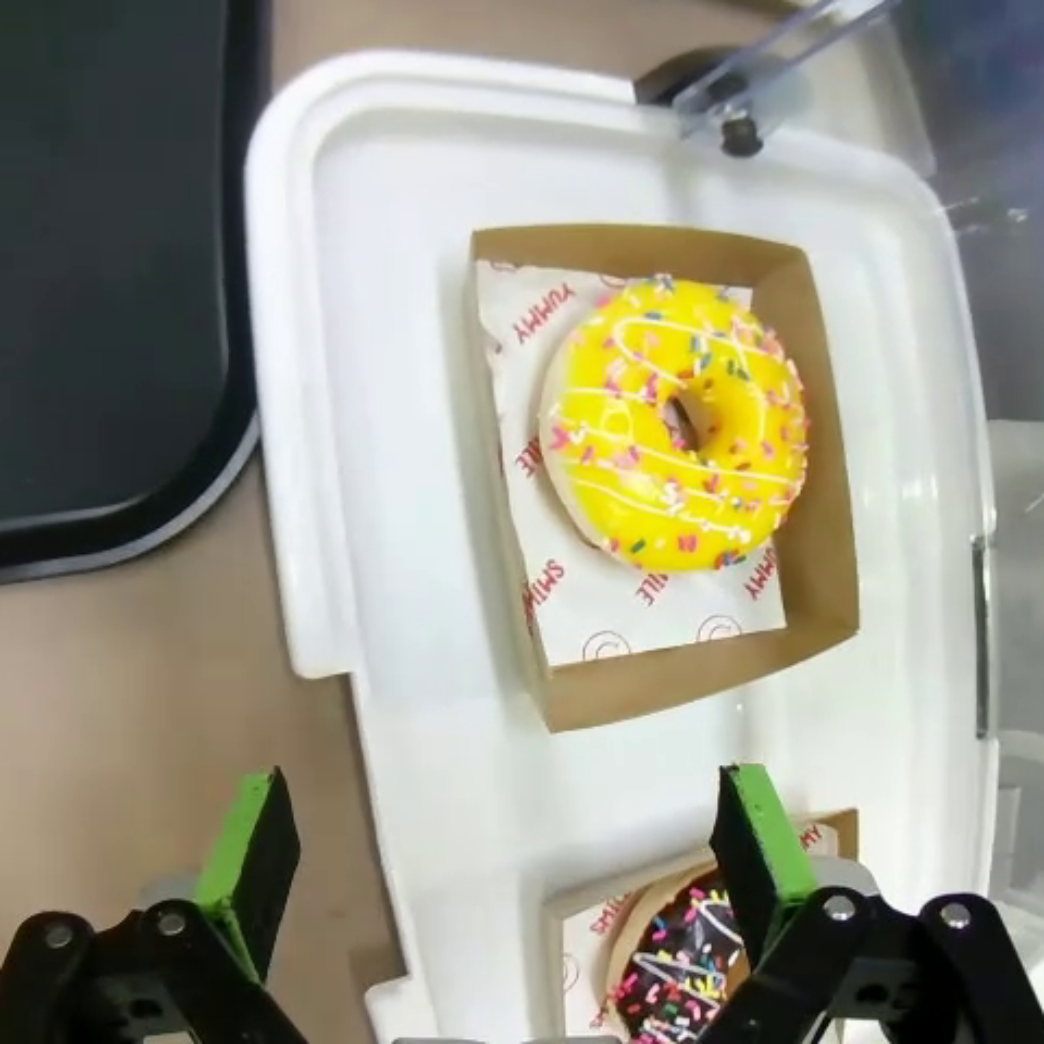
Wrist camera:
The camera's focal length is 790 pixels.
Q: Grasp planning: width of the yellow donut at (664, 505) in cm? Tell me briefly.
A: 8.9 cm or so.
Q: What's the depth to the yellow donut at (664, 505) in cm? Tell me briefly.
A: 22.7 cm or so.
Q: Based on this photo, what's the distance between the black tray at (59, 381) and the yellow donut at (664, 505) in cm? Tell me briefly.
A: Somewhere around 17.8 cm.
